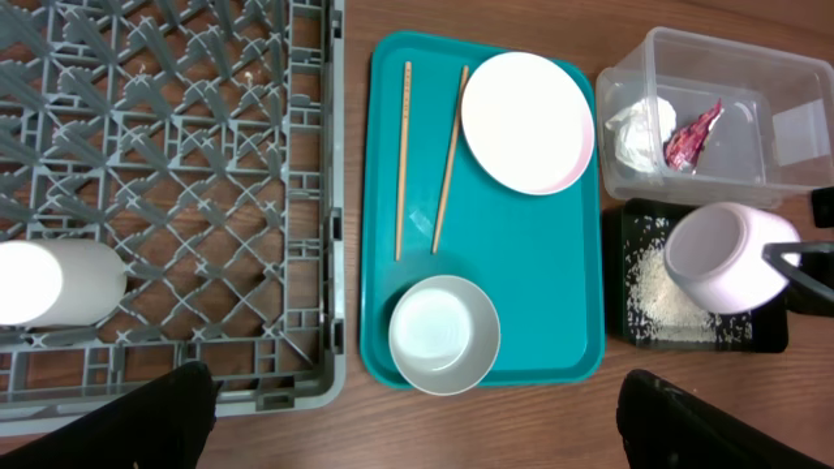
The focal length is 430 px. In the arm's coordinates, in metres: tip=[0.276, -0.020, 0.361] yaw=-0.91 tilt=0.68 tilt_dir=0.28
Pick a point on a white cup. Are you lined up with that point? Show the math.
White cup: pixel (61, 274)
Going straight down, the gripper lands at: (315, 322)
Error right in the picture ≈ -0.184 m
Error up in the picture ≈ 0.038 m
Picture right, in the arm's axes = (cos(yaw), sin(yaw)) = (cos(-0.91), sin(-0.91)) = (0.614, -0.790)
Picture up, in the arm's axes = (-sin(yaw), cos(yaw)) = (0.790, 0.614)
Move = error right × picture right + error up × picture up = -0.184 × (0.614, -0.790) + 0.038 × (0.790, 0.614) = (-0.083, 0.169) m
Goal = tip + move = (0.276, -0.020) + (-0.083, 0.169) = (0.193, 0.149) m
Length of the move = √((-0.083)² + 0.169²) = 0.188 m
Lined up (within 0.02 m)? 0.188 ≥ 0.02, so no
